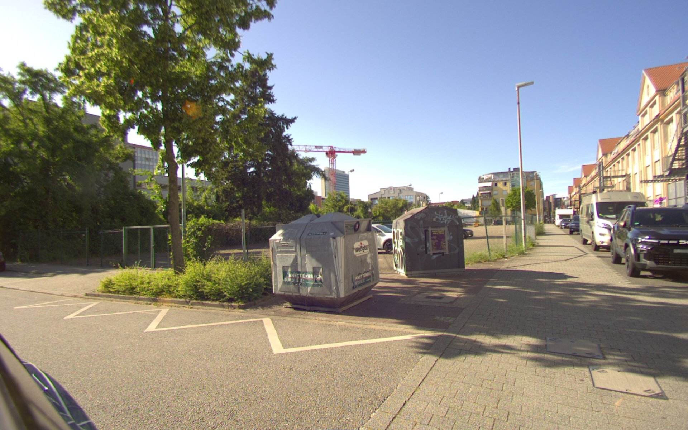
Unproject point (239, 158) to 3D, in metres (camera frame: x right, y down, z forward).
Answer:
(-2.82, -1.52, 10.18)

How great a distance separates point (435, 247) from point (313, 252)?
177 inches

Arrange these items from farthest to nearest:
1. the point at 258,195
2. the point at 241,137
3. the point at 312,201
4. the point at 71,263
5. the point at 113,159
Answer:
the point at 312,201
the point at 258,195
the point at 113,159
the point at 71,263
the point at 241,137

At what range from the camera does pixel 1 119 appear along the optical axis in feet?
67.4

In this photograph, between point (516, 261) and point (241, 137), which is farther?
point (516, 261)

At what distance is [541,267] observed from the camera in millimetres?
10343

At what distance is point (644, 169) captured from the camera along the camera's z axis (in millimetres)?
63135

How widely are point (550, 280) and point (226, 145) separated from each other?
29.2 feet

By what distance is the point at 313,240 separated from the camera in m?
5.88

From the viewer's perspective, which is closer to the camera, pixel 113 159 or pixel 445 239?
pixel 445 239

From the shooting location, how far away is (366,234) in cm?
647

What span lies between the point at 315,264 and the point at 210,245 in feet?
26.0

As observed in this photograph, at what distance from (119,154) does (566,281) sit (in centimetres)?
3090

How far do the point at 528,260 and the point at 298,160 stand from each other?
2099 inches

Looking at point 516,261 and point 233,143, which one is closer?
point 233,143

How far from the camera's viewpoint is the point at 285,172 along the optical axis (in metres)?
42.4

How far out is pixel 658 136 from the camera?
185ft

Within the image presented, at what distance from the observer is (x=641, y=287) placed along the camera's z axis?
7205mm

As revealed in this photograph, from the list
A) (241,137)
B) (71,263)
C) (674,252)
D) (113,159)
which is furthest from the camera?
(113,159)

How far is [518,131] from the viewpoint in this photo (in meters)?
14.8

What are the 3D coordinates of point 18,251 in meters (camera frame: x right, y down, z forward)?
(-22.23, 2.53, 24.84)

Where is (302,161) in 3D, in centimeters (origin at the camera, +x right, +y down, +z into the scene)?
(-629, -886, 6217)

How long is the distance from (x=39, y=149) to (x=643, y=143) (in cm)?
8335
